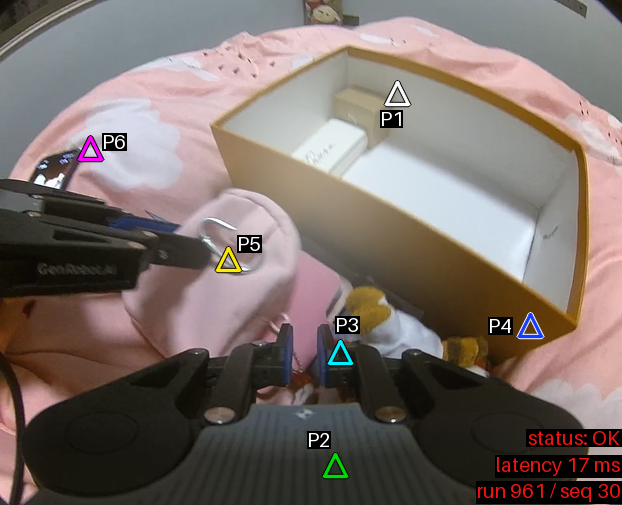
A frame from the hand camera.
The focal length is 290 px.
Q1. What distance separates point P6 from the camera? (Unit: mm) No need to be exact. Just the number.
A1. 205

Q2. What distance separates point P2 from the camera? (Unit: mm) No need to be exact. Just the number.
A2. 43

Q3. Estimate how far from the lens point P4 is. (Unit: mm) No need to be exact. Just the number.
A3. 136

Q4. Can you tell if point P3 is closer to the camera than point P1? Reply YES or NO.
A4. YES

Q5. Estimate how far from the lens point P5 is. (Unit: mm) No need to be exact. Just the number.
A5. 166

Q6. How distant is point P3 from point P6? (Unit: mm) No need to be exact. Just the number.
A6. 280

